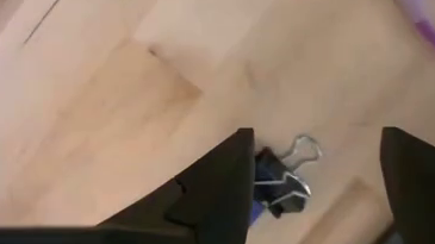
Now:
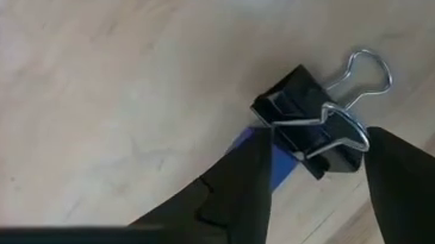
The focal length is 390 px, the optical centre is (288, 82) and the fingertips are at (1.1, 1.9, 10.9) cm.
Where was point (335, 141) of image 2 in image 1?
[289, 193]
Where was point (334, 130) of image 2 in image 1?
[288, 186]
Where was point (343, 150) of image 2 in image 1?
[294, 198]
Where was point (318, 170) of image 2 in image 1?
[277, 213]
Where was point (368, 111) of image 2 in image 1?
[307, 174]
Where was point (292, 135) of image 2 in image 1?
[262, 190]
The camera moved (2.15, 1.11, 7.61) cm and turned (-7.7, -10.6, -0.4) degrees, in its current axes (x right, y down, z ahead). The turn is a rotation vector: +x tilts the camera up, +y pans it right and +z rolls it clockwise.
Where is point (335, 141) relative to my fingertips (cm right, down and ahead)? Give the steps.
In image 1: (289, 193)
Lens distortion: small
Without the rotation = (289, 193) rotated by (7.7, 10.6, 0.4) degrees = (360, 140)
Parallax in x = 360 - 335 = 25 px
Pixels from centre = 360 - 288 = 72 px
Depth = (focal length × move right - pixels from centre × move ahead) / parallax = (390 × 2.15 - 72 × 7.61) / 25 = (838.5 - 547.92) / 25 = 290.58 / 25 = 11.6 cm
Right of the camera = (x - centre x) × depth / focal length = (335 - 288) × 11.6 / 390 = 1.4 cm
Down from the camera = (y - centre y) × depth / focal length = (141 - 82) × 11.6 / 390 = 1.8 cm
From the fingertips = (right, down, depth) - fingertips = (1.4, 1.8, 11.6) - (1.1, 1.9, 10.9) = (0.3, -0.1, 0.7) cm
Would closing now pinch that exact spot? maybe
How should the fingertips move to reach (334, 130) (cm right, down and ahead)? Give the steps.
In image 1: (288, 186)
Lens distortion: small
Without the rotation = (288, 186) rotated by (7.7, 10.6, 0.4) degrees = (360, 133)
Parallax in x = 360 - 334 = 26 px
Pixels from centre = 360 - 288 = 72 px
Depth = (focal length × move right - pixels from centre × move ahead) / parallax = (390 × 2.15 - 72 × 7.61) / 26 = (838.5 - 547.92) / 26 = 290.58 / 26 = 11.2 cm
Right of the camera = (x - centre x) × depth / focal length = (334 - 288) × 11.2 / 390 = 1.3 cm
Down from the camera = (y - centre y) × depth / focal length = (130 - 82) × 11.2 / 390 = 1.4 cm
From the fingertips = (right, down, depth) - fingertips = (1.3, 1.4, 11.2) - (1.1, 1.9, 10.9) = (0.2, -0.5, 0.3) cm
Would closing now pinch that exact spot? yes
